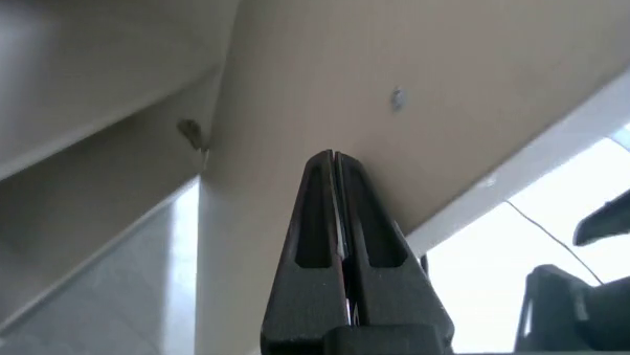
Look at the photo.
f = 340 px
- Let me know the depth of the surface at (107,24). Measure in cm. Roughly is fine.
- 44cm
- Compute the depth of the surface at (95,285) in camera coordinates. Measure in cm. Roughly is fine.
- 60cm
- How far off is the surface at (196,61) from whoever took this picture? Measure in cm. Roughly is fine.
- 48cm
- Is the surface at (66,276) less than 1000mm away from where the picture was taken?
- yes
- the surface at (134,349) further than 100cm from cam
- no
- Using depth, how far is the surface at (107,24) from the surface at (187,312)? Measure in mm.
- 521mm
